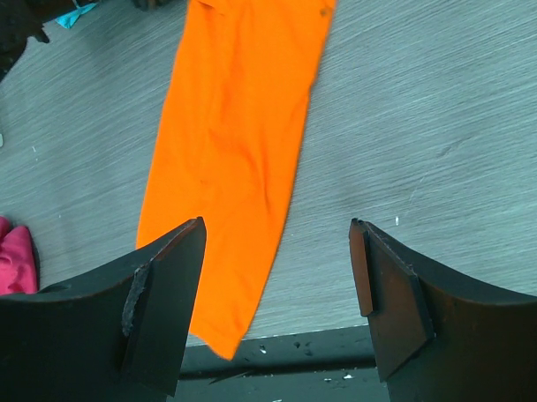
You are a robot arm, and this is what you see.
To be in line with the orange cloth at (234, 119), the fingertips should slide 5.4 centimetres to the left.
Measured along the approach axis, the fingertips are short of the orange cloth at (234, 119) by 22.8 centimetres.
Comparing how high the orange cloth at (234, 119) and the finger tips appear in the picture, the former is higher.
